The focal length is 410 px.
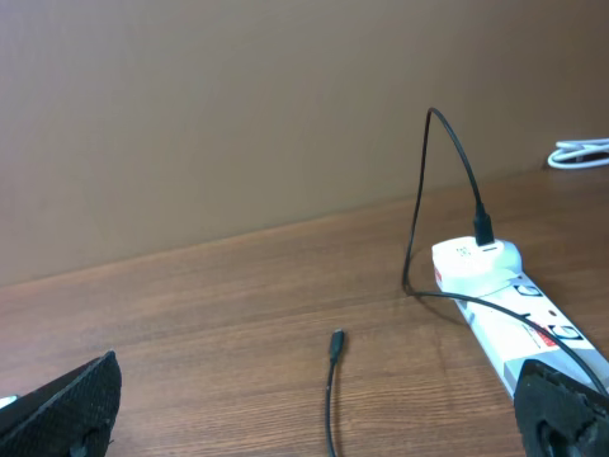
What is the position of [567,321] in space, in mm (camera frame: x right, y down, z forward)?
(197, 70, 299)

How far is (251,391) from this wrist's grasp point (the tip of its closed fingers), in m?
0.277

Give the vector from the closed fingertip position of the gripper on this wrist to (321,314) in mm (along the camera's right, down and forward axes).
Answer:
(15, 52, 321)

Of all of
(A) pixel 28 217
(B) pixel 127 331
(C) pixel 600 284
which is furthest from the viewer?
(A) pixel 28 217

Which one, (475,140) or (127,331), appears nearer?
(127,331)

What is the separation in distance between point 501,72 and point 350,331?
39.9 centimetres

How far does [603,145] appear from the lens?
1.777 feet

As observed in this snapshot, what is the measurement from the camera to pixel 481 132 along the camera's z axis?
565 millimetres

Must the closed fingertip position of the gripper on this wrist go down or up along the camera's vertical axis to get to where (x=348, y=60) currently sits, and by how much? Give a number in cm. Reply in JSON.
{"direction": "up", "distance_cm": 25.4}

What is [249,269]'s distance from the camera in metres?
0.541

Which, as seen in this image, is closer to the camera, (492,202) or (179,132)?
(492,202)

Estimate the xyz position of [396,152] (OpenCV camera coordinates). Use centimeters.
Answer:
(13.2, -10.8, 58.5)

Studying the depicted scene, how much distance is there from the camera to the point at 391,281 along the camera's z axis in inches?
17.10

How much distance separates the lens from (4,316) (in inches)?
24.00

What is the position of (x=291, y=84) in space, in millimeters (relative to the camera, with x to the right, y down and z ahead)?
(-17, -192, 550)

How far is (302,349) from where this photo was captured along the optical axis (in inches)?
14.78

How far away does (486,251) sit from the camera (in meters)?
0.336

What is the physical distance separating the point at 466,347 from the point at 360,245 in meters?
0.214

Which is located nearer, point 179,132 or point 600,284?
point 600,284

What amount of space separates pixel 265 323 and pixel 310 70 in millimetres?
330

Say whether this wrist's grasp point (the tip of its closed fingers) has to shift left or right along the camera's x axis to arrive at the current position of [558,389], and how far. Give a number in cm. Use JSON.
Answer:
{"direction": "right", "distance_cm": 4.6}

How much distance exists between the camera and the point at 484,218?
33.7cm

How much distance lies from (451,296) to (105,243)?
554mm

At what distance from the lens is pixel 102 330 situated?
502 mm

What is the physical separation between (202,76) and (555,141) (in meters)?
0.496

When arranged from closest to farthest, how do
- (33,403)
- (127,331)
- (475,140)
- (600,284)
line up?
(33,403)
(600,284)
(127,331)
(475,140)

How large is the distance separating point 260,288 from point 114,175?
0.997 feet
